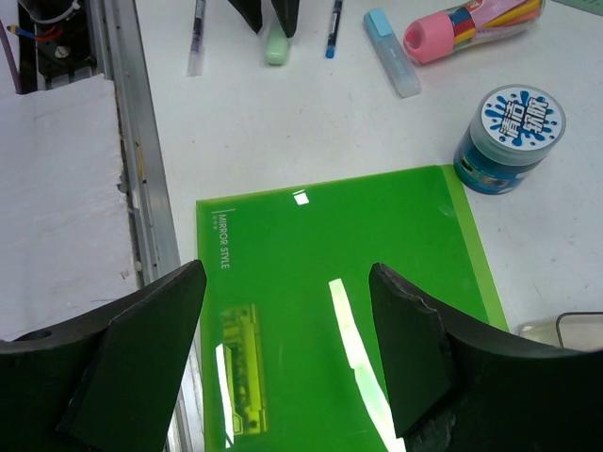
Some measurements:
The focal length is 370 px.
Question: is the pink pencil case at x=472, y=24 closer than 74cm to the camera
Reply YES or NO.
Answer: YES

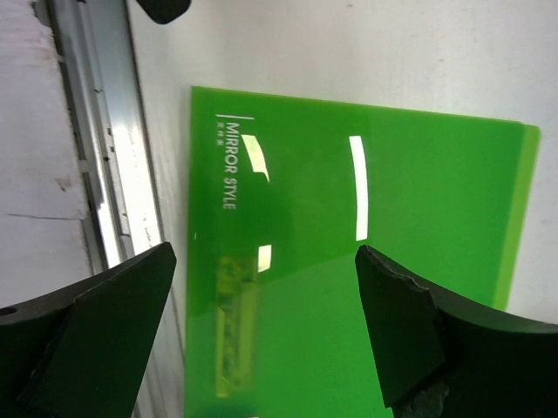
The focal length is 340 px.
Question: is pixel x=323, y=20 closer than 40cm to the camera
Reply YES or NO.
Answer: YES

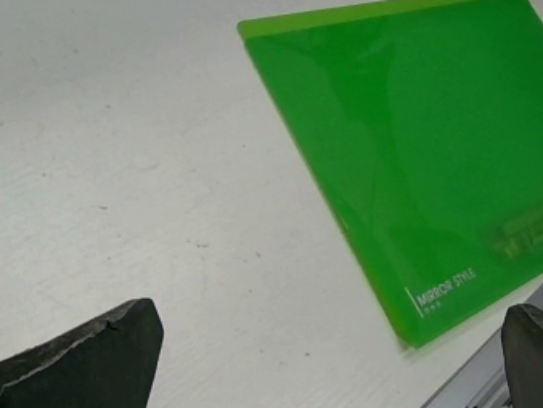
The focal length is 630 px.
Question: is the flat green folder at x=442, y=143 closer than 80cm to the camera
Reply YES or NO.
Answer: YES

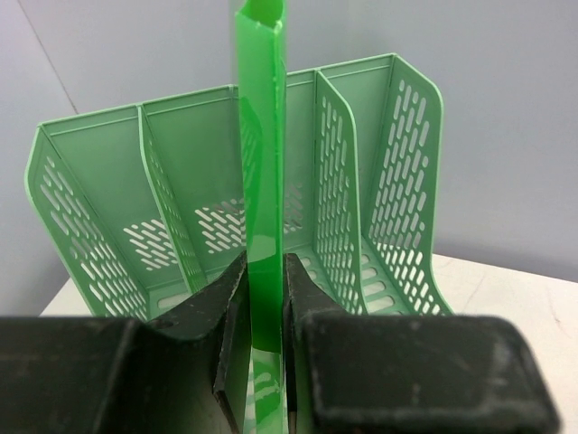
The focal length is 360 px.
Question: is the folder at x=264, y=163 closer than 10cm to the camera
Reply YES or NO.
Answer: YES

